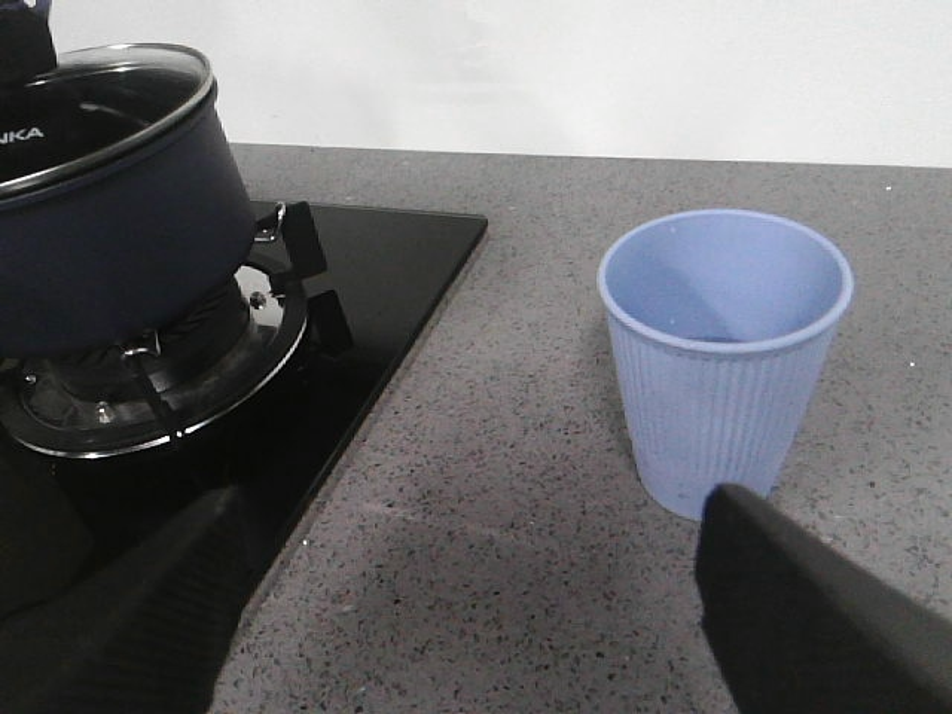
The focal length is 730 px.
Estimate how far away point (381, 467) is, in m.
0.350
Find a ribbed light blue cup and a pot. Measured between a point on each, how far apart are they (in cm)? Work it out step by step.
Ribbed light blue cup: at (725, 298), depth ~ 29.6 cm
Pot: at (127, 216), depth ~ 31.6 cm
Difference in the image plane ~ 25.4 cm
Depth difference = 31.6 - 29.6 = 2.0 cm
Straight-line distance = sqrt(difference in the image plane**2 + depth difference**2) = sqrt(25.4**2 + 2.0**2) = 25.5 cm
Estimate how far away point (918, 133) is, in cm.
47.8
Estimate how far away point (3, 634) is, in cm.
7.2
